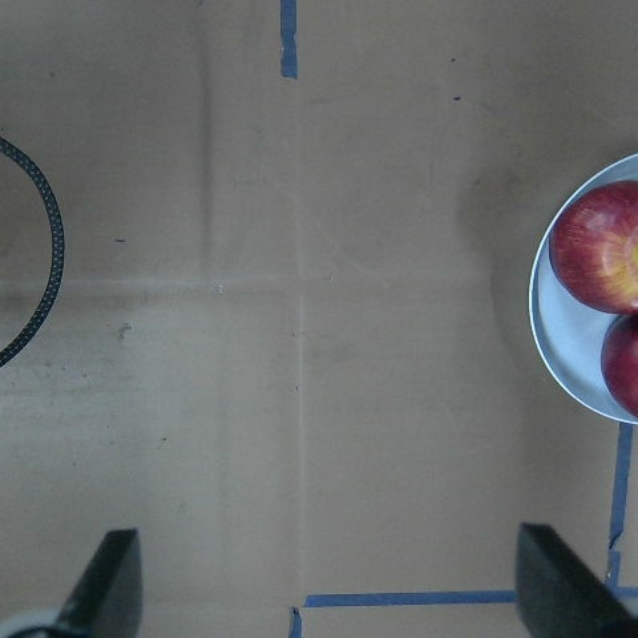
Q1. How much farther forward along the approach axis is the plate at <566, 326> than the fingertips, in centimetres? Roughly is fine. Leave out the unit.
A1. 25

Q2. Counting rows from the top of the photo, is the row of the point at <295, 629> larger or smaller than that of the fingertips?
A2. larger

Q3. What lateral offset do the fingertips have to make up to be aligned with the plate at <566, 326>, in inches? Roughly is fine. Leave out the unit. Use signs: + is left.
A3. -7

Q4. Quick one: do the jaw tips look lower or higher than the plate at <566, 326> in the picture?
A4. lower

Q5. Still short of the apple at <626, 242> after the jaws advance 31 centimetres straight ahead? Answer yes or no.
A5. no

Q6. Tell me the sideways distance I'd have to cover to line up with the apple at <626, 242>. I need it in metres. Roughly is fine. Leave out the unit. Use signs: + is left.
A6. -0.18

